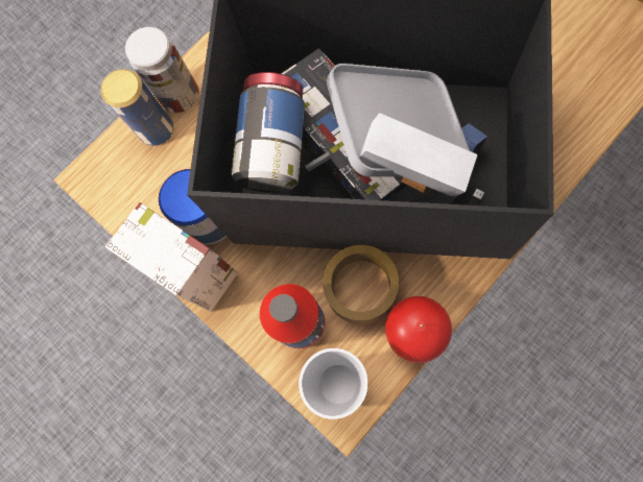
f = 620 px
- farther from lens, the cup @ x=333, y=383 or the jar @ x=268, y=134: cup
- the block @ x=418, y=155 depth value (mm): 687
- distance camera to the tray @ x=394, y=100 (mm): 778
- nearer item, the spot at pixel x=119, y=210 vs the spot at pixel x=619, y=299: spot at pixel x=119, y=210
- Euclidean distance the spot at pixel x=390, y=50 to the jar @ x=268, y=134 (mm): 242
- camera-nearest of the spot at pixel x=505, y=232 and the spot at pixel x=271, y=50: spot at pixel x=505, y=232
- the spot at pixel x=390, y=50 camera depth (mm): 824
